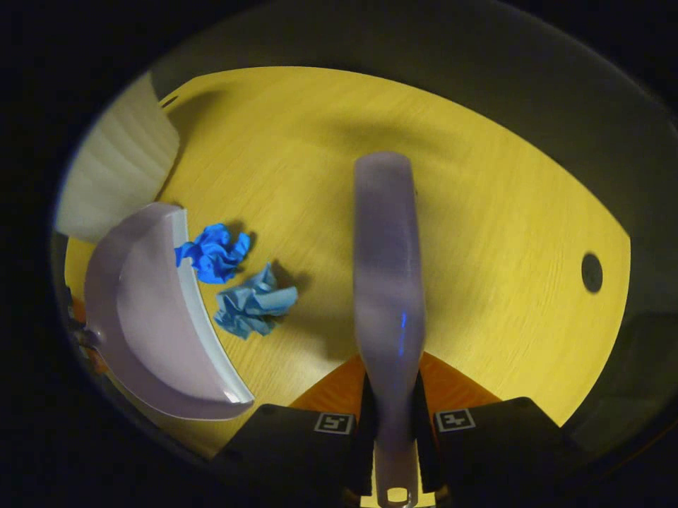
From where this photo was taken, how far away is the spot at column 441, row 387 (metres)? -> ~0.078 m
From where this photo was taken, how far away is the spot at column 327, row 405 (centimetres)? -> ~7.6 cm
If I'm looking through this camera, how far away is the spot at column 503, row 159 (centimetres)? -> ~15.1 cm
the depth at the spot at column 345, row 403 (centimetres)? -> ~7.7 cm
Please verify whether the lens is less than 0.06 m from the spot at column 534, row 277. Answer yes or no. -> no
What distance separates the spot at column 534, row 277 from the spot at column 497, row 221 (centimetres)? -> ~6.5 cm
